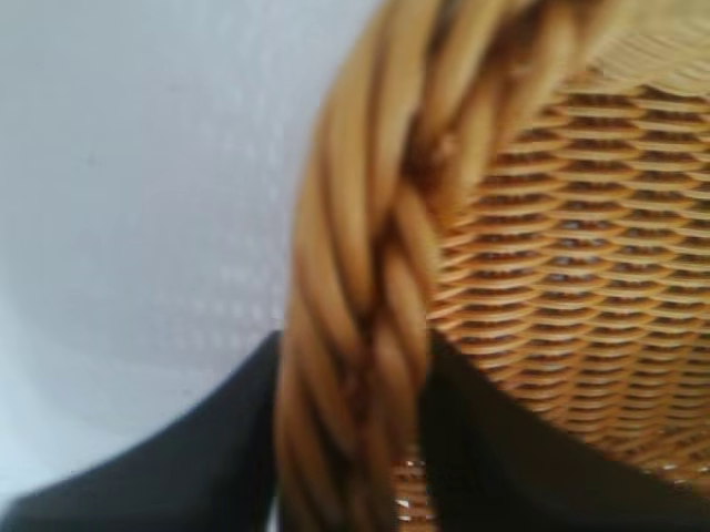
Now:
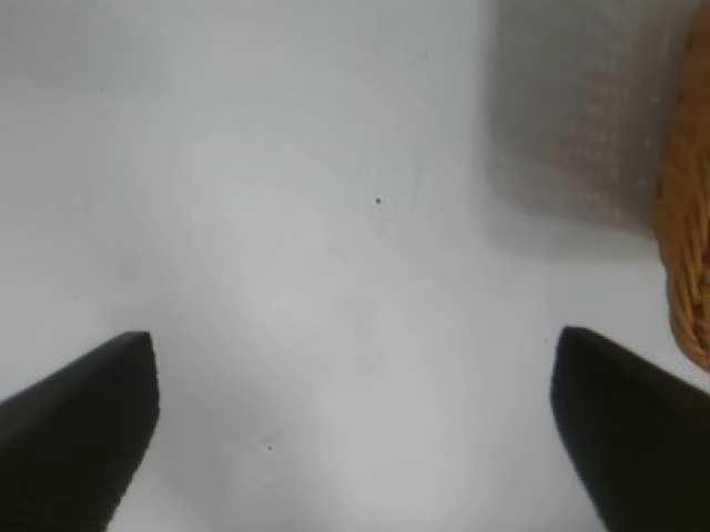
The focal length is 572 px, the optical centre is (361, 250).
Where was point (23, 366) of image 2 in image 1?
out of view
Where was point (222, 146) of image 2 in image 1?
out of view
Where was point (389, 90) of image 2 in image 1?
out of view
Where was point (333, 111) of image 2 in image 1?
out of view
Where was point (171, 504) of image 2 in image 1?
out of view
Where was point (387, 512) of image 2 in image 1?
out of view
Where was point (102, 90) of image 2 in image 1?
out of view
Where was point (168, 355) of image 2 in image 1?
out of view
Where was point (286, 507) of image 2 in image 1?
out of view
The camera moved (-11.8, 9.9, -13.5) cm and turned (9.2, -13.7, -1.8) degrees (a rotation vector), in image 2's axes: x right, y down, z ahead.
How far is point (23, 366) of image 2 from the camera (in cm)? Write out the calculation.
Same point in image 1: out of view, so can't triangulate
Depth by eye ~ 33.0 cm
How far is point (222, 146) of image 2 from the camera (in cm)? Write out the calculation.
Same point in image 1: out of view, so can't triangulate
Depth by eye ~ 29.3 cm
